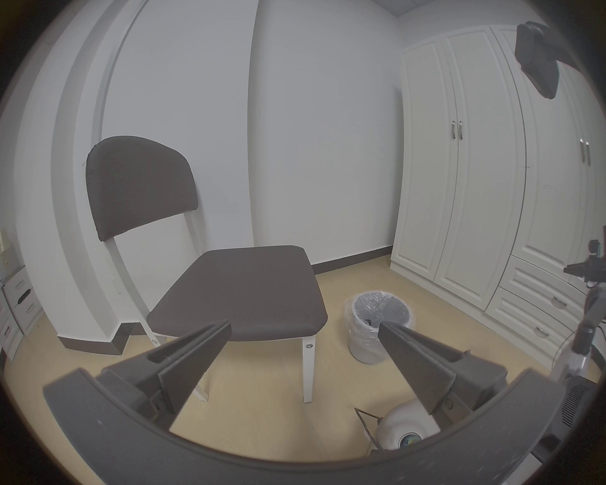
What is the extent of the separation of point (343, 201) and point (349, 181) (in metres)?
0.154

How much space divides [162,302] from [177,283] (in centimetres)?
8.5

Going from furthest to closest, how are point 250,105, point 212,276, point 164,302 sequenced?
point 250,105 → point 212,276 → point 164,302

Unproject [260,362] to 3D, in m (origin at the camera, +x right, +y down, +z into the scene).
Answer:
(-0.174, 0.498, 0.574)

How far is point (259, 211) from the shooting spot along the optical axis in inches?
35.86

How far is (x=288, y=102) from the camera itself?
29.75 inches

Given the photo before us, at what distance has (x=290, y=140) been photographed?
0.843 metres

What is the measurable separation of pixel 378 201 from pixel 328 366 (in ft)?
3.987

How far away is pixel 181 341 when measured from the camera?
0.058m

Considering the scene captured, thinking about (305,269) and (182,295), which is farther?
(305,269)

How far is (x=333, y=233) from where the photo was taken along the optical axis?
1.174m

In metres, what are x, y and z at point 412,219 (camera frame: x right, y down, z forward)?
(0.779, -0.168, 1.016)

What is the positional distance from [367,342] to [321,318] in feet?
1.075

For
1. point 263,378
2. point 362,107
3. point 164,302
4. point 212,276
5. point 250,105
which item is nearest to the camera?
point 164,302

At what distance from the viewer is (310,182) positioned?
3.209ft

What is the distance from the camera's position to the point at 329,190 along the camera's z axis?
105.0cm

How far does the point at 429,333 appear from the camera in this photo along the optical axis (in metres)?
0.640

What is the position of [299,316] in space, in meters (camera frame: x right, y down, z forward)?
(-0.005, 0.132, 0.278)

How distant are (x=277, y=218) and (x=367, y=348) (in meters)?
0.799

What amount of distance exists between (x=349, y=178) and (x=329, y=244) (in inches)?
19.48

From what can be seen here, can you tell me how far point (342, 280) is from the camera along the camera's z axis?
1156mm

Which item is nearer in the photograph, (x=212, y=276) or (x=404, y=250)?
(x=212, y=276)

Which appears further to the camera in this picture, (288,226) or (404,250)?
(404,250)
